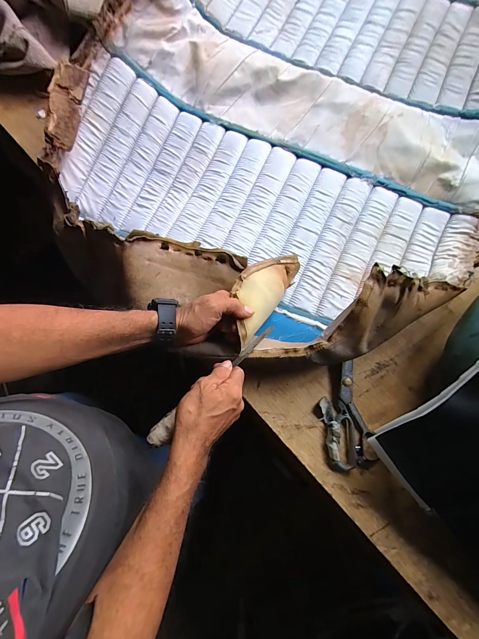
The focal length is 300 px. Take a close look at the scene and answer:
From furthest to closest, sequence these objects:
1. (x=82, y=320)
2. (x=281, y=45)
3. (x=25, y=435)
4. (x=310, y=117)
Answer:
1. (x=281, y=45)
2. (x=310, y=117)
3. (x=82, y=320)
4. (x=25, y=435)

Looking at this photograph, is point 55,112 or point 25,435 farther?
point 55,112

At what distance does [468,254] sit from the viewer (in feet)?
1.660

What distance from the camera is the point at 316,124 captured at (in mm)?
577

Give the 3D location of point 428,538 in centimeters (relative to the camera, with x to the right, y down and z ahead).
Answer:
(27.4, 31.9, 43.4)

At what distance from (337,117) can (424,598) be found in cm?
78.6

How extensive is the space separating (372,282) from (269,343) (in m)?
0.176

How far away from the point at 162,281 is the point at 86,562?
1.156ft

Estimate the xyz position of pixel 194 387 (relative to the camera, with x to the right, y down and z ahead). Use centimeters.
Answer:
(-5.8, 8.9, 38.7)

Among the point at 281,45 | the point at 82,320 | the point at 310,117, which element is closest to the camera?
the point at 82,320

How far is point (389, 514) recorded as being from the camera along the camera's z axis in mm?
448

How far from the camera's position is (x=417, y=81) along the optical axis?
60.8 cm

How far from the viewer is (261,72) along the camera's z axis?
60.4cm

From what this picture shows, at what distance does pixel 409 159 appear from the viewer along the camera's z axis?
0.548m

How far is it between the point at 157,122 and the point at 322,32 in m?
0.387

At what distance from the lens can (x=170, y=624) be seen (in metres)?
1.064

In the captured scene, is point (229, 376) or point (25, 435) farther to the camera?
point (229, 376)

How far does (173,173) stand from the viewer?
57.6 centimetres

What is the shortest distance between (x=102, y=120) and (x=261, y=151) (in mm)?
289

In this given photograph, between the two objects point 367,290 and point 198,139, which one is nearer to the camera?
point 367,290

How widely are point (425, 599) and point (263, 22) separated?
1045mm

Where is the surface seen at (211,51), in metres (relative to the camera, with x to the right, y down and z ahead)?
(-0.055, -0.510, 0.603)

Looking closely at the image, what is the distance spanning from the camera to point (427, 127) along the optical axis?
57.6 centimetres
